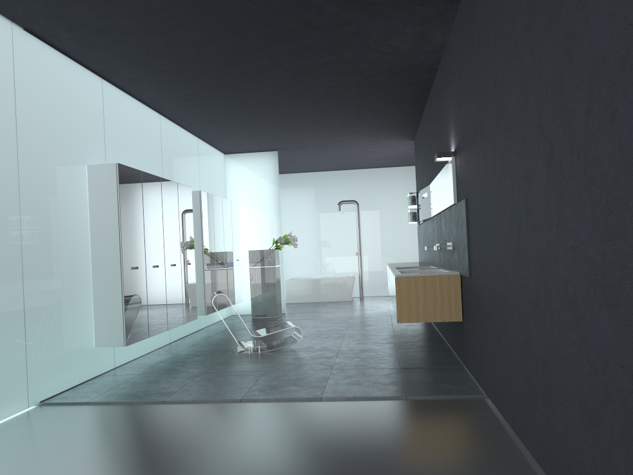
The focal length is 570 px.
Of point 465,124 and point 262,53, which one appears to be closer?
point 465,124

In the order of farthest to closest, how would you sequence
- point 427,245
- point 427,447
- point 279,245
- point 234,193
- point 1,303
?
point 234,193 → point 279,245 → point 427,245 → point 1,303 → point 427,447

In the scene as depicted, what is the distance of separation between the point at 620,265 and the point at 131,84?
23.2 feet

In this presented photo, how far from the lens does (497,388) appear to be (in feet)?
15.3

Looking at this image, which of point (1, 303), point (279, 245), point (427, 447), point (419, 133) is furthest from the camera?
point (279, 245)

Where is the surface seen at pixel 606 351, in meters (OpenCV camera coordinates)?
(1.21, 0.47, 2.37)

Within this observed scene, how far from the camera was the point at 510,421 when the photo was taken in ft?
14.0

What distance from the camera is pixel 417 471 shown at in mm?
3561

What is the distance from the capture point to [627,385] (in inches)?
86.1

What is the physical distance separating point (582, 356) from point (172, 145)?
8.47 m

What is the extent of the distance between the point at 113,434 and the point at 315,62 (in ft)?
16.2

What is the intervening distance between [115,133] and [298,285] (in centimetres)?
881

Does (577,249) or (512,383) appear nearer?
(577,249)

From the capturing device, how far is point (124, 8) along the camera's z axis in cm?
547

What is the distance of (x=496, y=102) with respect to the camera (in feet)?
14.1

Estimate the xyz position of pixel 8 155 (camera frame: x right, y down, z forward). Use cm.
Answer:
(-294, -79, 546)

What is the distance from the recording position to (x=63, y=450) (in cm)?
427

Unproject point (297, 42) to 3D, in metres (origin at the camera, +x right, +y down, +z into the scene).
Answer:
(-0.22, -2.22, 6.58)

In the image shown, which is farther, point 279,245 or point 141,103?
point 279,245

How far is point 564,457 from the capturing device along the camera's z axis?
9.84ft

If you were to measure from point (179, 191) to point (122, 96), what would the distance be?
168 cm

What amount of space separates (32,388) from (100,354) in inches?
55.6

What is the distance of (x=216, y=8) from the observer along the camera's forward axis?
5577 mm
